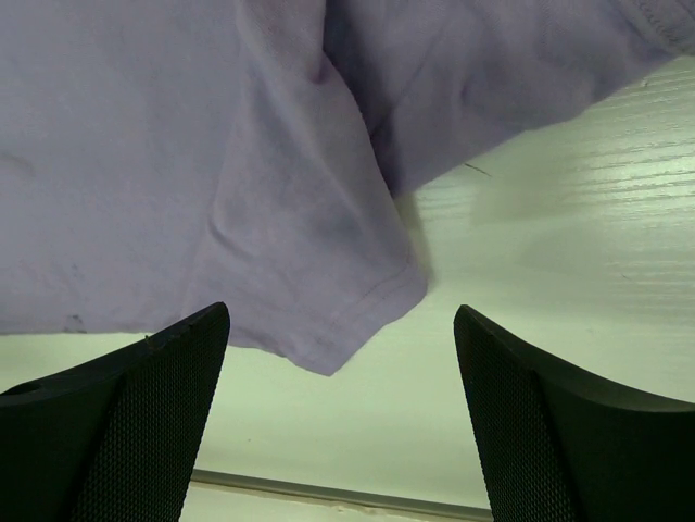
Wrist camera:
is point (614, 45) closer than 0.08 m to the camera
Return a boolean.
false
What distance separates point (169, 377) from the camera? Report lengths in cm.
10 cm
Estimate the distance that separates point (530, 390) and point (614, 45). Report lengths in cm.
10 cm
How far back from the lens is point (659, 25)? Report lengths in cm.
12 cm
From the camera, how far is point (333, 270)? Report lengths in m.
0.19 m
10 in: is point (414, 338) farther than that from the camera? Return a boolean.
false
